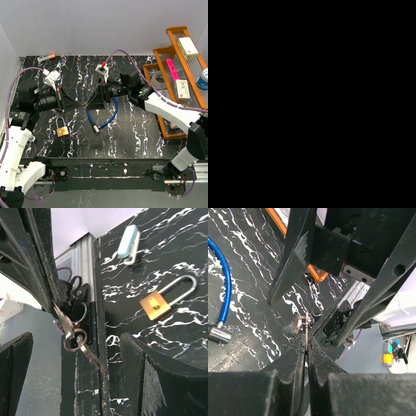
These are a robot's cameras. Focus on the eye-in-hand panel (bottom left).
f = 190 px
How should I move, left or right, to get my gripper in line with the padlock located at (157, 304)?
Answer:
Right.
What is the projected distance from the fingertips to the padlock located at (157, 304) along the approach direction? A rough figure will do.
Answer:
~18cm.
